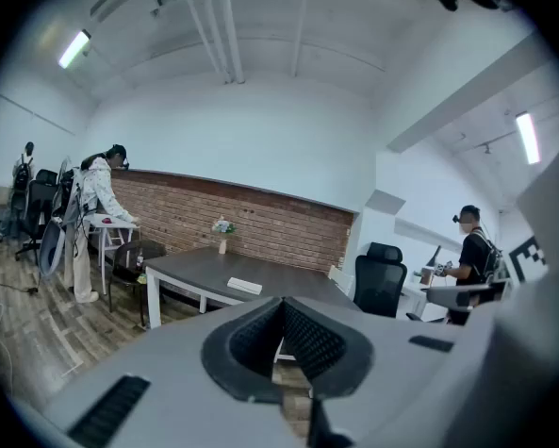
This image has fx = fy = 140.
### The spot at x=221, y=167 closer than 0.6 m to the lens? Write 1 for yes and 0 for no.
0

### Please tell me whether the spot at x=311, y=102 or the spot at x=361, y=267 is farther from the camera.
spot at x=311, y=102

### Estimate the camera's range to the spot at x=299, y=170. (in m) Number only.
1.29

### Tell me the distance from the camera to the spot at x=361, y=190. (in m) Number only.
1.30

